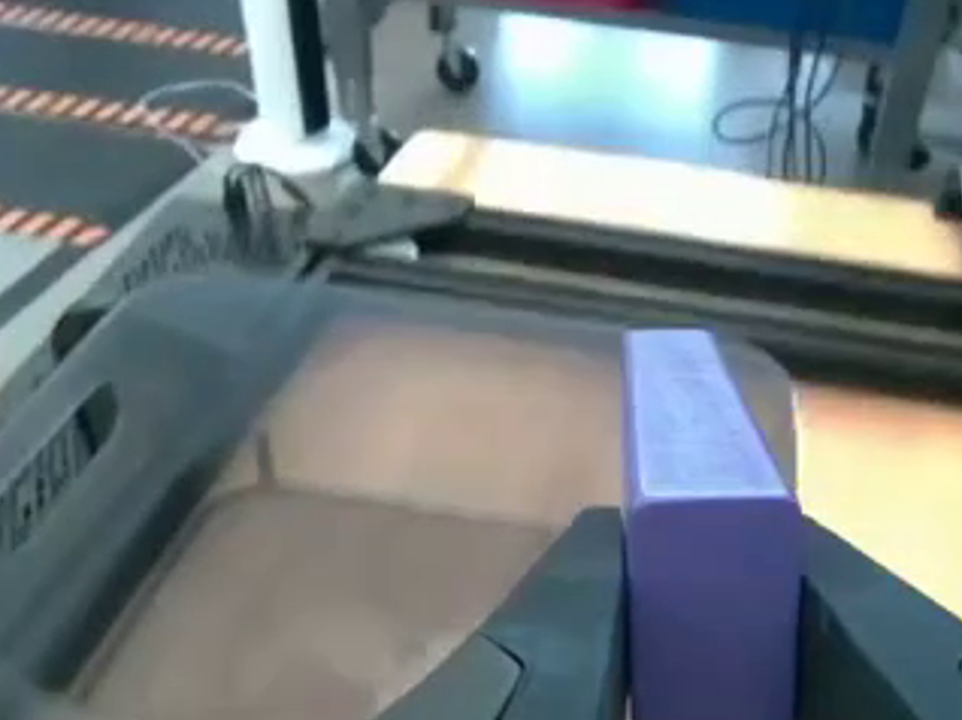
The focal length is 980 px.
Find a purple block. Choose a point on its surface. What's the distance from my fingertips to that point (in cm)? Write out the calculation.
Where the fingertips would meet: at (694, 576), depth ≈ 11.0 cm
Purple block: at (706, 530), depth ≈ 8.3 cm
Ahead = object depth − fingertip depth = 8.3 − 11.0 = -2.7 cm
Right of the fingertips ≈ -0.1 cm
Down from the fingertips ≈ -0.8 cm
Distance = √(ahead² + right² + down²) = √((-2.7)² + (-0.1)² + (-0.8)²) = 2.8 cm
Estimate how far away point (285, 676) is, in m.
0.281
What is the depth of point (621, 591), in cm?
8.6
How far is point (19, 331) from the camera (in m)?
1.713
